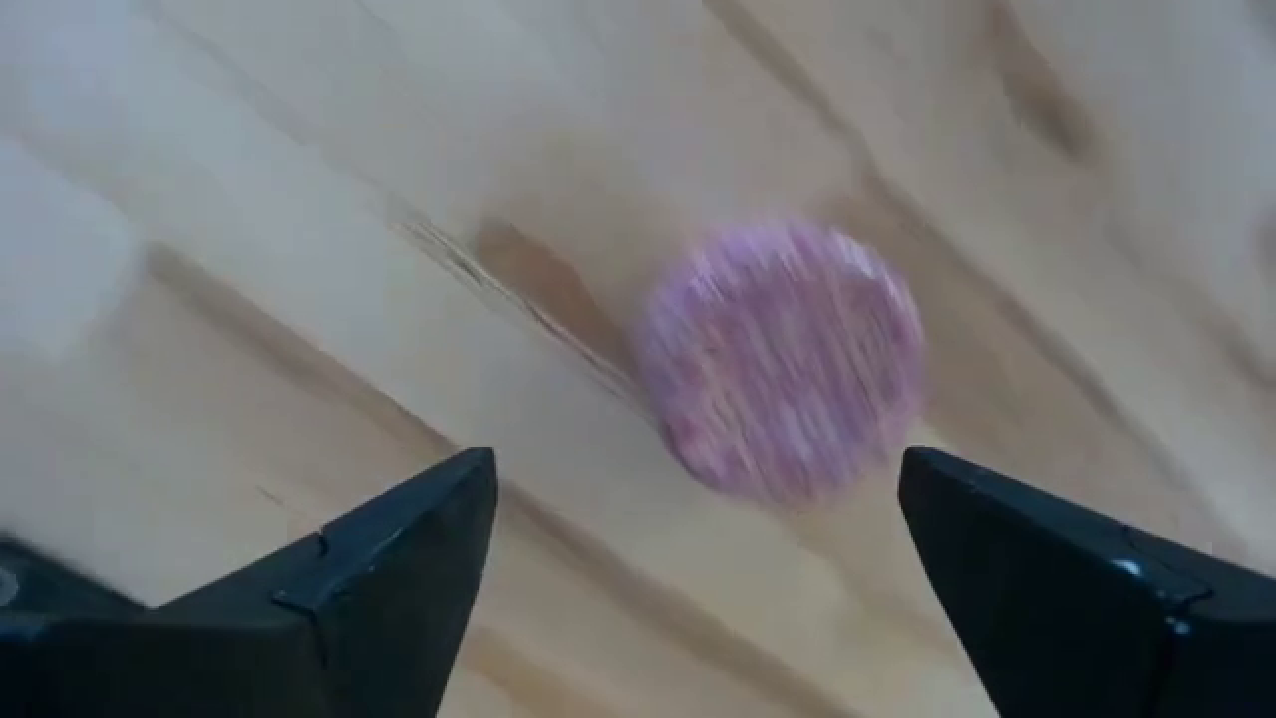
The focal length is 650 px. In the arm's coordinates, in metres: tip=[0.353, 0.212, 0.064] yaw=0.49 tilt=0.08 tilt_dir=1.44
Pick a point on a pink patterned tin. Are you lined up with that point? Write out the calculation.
Pink patterned tin: at (784, 385)
Where the gripper would land: (694, 407)
Offset right in the picture ≈ 0.019 m
Offset up in the picture ≈ 0.004 m
Picture right, in the arm's axes = (cos(yaw), sin(yaw)) = (cos(0.49), sin(0.49)) = (0.882, 0.471)
Picture up, in the arm's axes = (-sin(yaw), cos(yaw)) = (-0.471, 0.882)
Move = offset right * picture right + offset up * picture up = 0.019 * (0.882, 0.471) + 0.004 * (-0.471, 0.882) = (0.015, 0.012) m
Target = tip + move = (0.353, 0.212) + (0.015, 0.012) = (0.368, 0.224) m
Distance to move = sqrt(0.015^2 + 0.012^2) = 0.019 m
Lined up (within 0.02 m)? 0.019 < 0.02, so yes
